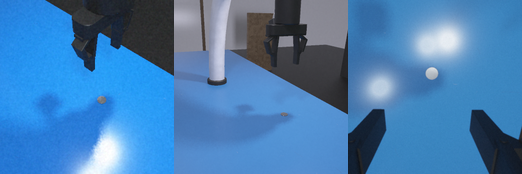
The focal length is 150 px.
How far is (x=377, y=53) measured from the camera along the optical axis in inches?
10.61

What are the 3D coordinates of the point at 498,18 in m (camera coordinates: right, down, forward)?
(0.113, -0.121, 0.263)

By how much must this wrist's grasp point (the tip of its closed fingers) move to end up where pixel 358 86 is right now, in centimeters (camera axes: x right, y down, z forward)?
(-14.7, -2.9, 16.5)

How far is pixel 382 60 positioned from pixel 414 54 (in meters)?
0.062

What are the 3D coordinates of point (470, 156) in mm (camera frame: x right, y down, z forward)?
(87, 171, 363)

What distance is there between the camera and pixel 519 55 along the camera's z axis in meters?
0.287

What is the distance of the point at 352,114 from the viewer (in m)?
0.308

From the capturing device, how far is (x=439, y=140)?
0.342 metres

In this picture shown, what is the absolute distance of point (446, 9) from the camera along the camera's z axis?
0.253 metres

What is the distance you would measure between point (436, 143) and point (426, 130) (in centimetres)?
4.2

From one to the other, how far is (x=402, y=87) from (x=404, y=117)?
6.9 centimetres

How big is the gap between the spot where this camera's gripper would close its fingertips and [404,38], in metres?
0.189

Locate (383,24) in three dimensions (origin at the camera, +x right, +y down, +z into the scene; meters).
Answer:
(-0.089, -0.109, 0.254)

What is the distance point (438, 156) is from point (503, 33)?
0.304m

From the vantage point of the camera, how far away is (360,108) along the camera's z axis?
0.304m

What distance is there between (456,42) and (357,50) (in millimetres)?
183

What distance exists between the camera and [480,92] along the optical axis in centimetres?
30.8

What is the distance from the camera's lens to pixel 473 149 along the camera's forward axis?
35.7 cm

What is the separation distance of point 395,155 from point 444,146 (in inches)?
4.74

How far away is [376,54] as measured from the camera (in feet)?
0.885

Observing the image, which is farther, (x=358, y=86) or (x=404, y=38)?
(x=358, y=86)
